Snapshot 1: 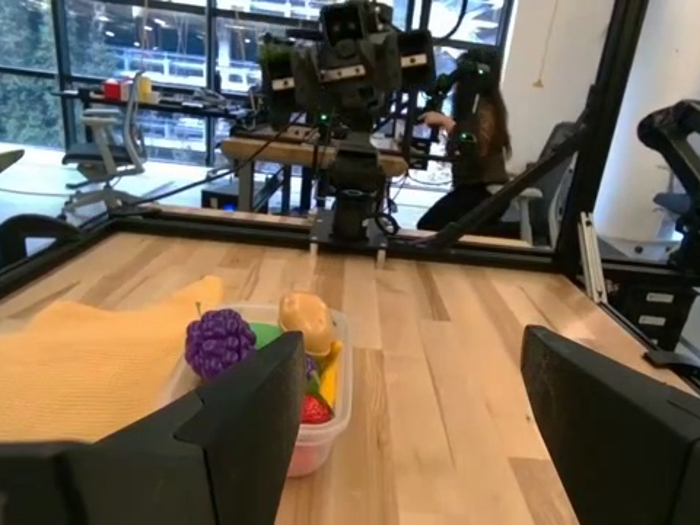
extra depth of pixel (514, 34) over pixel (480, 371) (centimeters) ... 395.1
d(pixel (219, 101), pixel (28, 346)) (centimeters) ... 379.8
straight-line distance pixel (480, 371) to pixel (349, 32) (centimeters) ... 39.1
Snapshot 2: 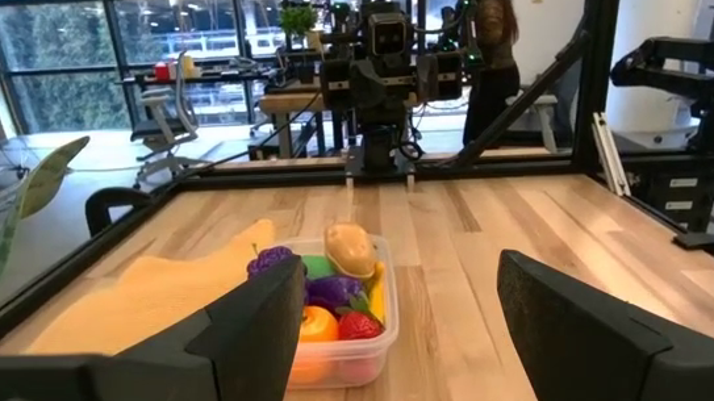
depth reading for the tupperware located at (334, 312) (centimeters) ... 33.9
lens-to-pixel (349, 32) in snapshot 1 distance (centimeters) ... 52.6
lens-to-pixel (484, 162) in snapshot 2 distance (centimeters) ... 79.3
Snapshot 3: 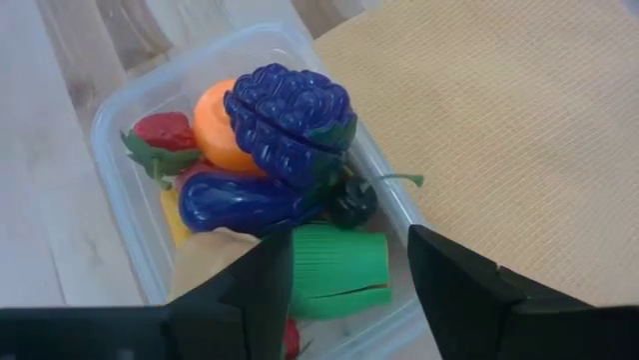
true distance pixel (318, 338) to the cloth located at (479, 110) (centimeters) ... 15.3
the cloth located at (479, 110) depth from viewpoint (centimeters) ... 17.4
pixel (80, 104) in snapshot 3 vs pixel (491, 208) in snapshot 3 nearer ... pixel (491, 208) in snapshot 3
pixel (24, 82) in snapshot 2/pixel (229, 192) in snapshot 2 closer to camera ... pixel (229, 192) in snapshot 2
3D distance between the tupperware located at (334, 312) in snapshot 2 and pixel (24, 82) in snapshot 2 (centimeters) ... 561.0
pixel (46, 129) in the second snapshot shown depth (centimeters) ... 464.3
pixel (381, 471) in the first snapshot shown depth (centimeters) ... 32.6
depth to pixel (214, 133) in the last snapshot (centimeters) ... 16.5
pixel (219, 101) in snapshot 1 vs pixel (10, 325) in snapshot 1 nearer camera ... pixel (10, 325) in snapshot 1
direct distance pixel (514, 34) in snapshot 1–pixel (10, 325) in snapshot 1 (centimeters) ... 491.1
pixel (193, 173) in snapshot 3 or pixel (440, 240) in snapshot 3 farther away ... pixel (193, 173) in snapshot 3
